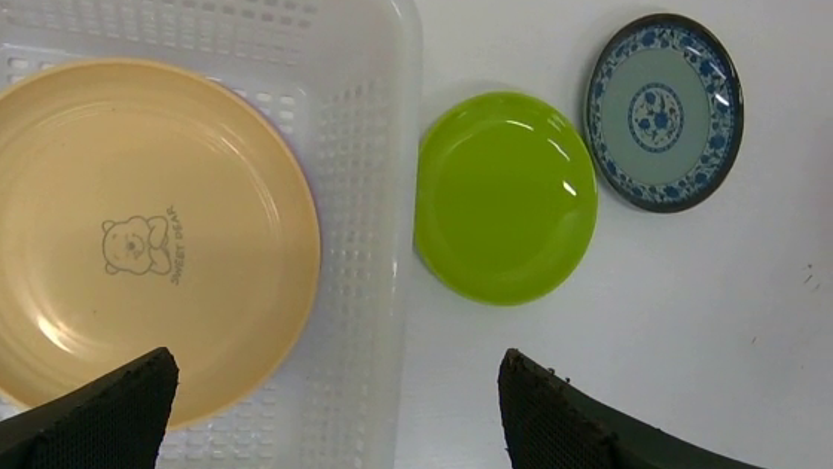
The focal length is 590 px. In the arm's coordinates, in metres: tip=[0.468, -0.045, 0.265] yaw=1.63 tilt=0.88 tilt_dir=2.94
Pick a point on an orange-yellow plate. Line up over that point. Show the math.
Orange-yellow plate: at (116, 212)
Where the gripper would land: (247, 308)
Error right in the picture ≈ -0.071 m
Error up in the picture ≈ 0.054 m
Picture right, in the arm's axes = (cos(yaw), sin(yaw)) = (cos(1.63), sin(1.63)) = (-0.059, 0.998)
Picture up, in the arm's axes = (-sin(yaw), cos(yaw)) = (-0.998, -0.059)
Move = error right * picture right + error up * picture up = -0.071 * (-0.059, 0.998) + 0.054 * (-0.998, -0.059) = (-0.050, -0.074) m
New position = tip + move = (0.468, -0.045) + (-0.050, -0.074) = (0.418, -0.119) m
Length of the move = sqrt((-0.050)^2 + (-0.074)^2) = 0.089 m
Already lined up (within 0.02 m)? 0.089 >= 0.02, so no
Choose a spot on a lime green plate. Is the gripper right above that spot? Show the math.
Lime green plate: at (507, 194)
Where the gripper would land: (247, 308)
Error right in the picture ≈ 0.193 m
Error up in the picture ≈ 0.079 m
Picture right, in the arm's axes = (cos(yaw), sin(yaw)) = (cos(1.63), sin(1.63)) = (-0.059, 0.998)
Picture up, in the arm's axes = (-sin(yaw), cos(yaw)) = (-0.998, -0.059)
Move = error right * picture right + error up * picture up = 0.193 * (-0.059, 0.998) + 0.079 * (-0.998, -0.059) = (-0.090, 0.188) m
New position = tip + move = (0.468, -0.045) + (-0.090, 0.188) = (0.378, 0.143) m
Length of the move = sqrt((-0.090)^2 + 0.188^2) = 0.208 m
Lined up (within 0.02 m)? 0.208 >= 0.02, so no
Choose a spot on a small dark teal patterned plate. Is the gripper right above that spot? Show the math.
Small dark teal patterned plate: at (665, 100)
Where the gripper would land: (247, 308)
Error right in the picture ≈ 0.333 m
Error up in the picture ≈ 0.160 m
Picture right, in the arm's axes = (cos(yaw), sin(yaw)) = (cos(1.63), sin(1.63)) = (-0.059, 0.998)
Picture up, in the arm's axes = (-sin(yaw), cos(yaw)) = (-0.998, -0.059)
Move = error right * picture right + error up * picture up = 0.333 * (-0.059, 0.998) + 0.160 * (-0.998, -0.059) = (-0.179, 0.323) m
New position = tip + move = (0.468, -0.045) + (-0.179, 0.323) = (0.289, 0.278) m
Length of the move = sqrt((-0.179)^2 + 0.323^2) = 0.369 m
Lined up (within 0.02 m)? 0.369 >= 0.02, so no
